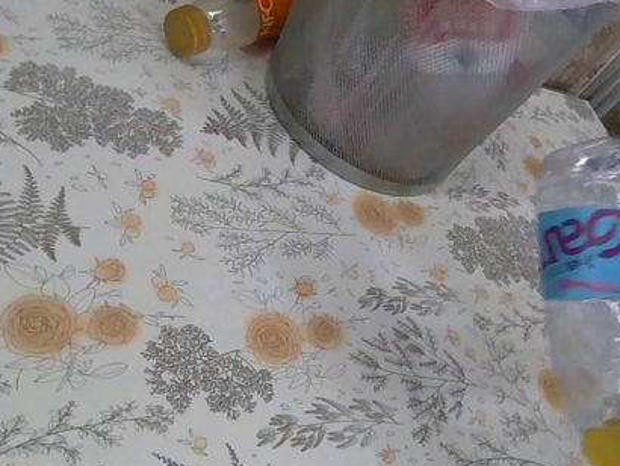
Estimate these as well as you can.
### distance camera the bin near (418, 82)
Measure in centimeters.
46 cm.

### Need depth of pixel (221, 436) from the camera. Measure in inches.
14 in.

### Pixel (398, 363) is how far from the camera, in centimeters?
44 cm.

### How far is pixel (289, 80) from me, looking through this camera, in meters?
0.53 m.

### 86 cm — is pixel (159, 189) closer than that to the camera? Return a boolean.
True

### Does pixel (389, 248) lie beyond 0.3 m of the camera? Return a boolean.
True

